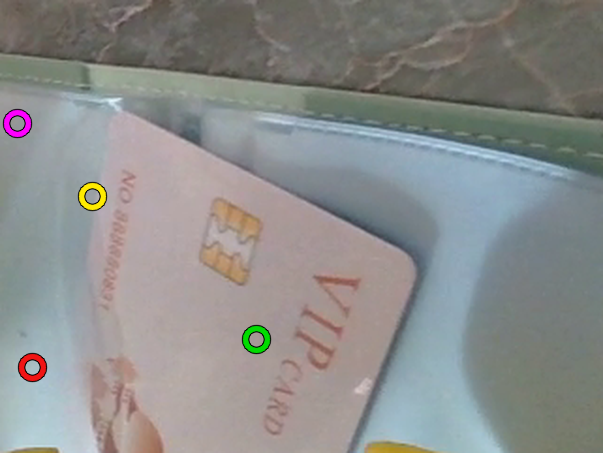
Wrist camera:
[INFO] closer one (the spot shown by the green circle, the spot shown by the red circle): The spot shown by the green circle.
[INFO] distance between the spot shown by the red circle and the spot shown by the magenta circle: 5.5 cm.
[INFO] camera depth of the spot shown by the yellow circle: 13.5 cm.
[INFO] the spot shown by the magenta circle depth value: 14.2 cm.
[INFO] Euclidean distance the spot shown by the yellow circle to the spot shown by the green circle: 4.2 cm.
